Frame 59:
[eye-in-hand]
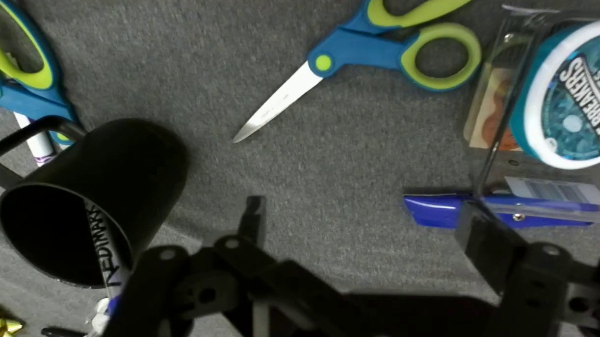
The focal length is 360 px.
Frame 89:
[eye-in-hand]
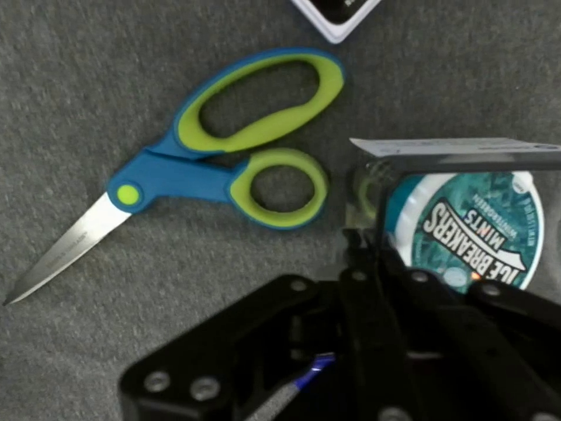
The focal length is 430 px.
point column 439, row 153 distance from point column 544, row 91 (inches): 3
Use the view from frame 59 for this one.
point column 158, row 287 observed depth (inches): 4
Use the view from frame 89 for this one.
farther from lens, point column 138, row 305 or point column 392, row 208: point column 138, row 305
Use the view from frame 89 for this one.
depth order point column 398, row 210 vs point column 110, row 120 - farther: point column 110, row 120
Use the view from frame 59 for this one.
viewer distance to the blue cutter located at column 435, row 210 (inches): 11
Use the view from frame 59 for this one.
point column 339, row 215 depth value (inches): 12
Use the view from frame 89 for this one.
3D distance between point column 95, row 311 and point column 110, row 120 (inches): 4
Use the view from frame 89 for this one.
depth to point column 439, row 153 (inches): 7
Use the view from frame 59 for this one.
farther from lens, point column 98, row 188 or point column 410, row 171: point column 410, row 171
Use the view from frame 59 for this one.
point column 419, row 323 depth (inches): 3
